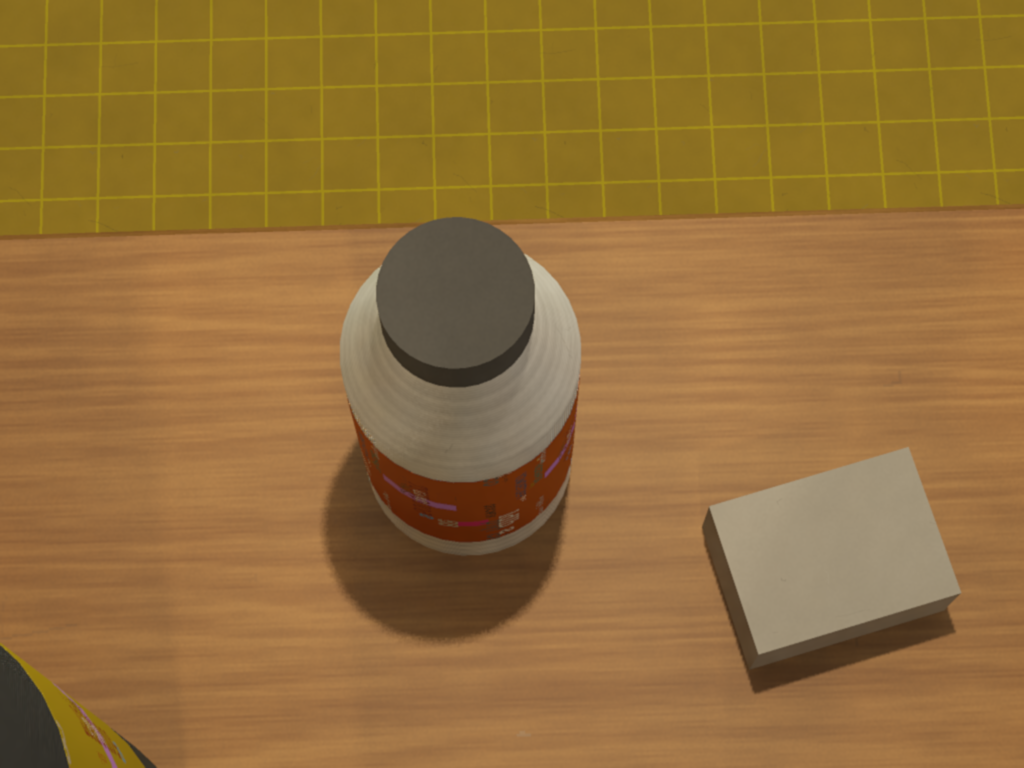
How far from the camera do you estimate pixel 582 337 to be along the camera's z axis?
0.556 m

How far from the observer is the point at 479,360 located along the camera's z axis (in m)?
0.425

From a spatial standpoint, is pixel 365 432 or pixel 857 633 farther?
pixel 857 633

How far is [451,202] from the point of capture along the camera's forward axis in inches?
55.16

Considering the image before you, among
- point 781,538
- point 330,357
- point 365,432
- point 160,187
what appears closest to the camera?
point 365,432

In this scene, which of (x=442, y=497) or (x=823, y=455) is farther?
(x=823, y=455)

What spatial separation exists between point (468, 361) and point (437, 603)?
126 mm

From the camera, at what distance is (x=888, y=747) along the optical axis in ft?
1.732

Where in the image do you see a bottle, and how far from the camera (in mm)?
[463, 386], 436 mm

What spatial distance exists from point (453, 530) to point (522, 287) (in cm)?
10.1

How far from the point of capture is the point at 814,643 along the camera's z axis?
0.523 m

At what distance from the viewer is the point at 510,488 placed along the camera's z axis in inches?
19.06

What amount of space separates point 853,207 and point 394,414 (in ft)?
3.223

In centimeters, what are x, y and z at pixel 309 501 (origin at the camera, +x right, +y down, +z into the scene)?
(-4.8, 2.8, 54.4)

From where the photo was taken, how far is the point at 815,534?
51.9cm

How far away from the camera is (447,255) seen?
43.0 centimetres

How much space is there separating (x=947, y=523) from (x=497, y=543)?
10.8 cm

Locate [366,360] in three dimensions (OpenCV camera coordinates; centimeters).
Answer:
(-2.9, -0.5, 45.2)
